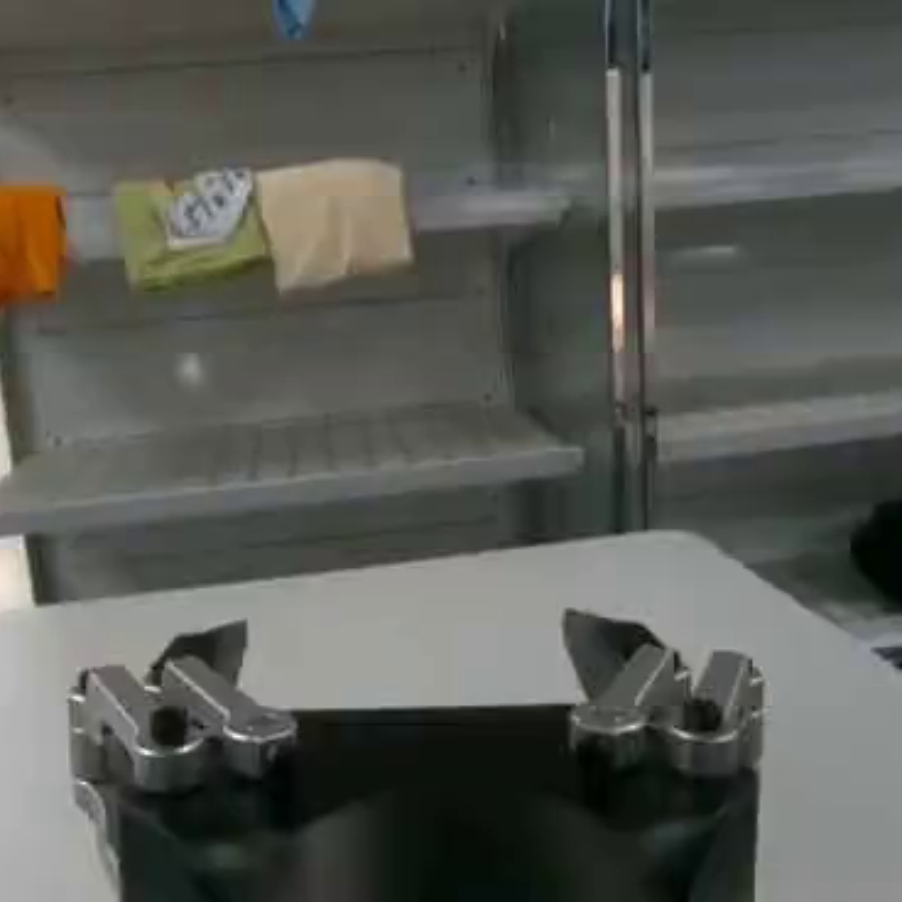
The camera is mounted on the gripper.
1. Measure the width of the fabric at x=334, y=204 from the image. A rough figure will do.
184 mm
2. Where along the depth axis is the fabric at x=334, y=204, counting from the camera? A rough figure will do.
1084 mm
